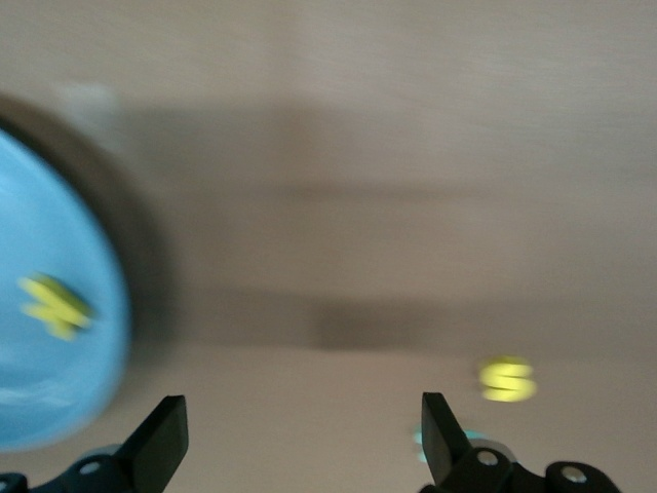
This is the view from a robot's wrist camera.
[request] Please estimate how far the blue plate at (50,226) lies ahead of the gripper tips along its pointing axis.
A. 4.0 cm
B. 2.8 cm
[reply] A. 4.0 cm
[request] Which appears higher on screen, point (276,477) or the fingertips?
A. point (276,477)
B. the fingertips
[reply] B. the fingertips
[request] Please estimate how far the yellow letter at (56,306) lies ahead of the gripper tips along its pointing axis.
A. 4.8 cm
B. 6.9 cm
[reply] A. 4.8 cm
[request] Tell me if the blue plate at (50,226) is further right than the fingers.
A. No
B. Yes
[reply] A. No
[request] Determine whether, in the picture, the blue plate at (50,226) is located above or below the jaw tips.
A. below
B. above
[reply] B. above
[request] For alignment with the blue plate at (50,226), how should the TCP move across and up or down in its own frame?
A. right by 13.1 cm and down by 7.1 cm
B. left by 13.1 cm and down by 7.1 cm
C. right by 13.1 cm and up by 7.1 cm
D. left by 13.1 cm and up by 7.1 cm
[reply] D. left by 13.1 cm and up by 7.1 cm
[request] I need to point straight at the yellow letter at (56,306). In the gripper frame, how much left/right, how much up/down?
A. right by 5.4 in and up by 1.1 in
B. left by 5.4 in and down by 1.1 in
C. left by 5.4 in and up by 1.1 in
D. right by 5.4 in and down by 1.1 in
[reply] C. left by 5.4 in and up by 1.1 in
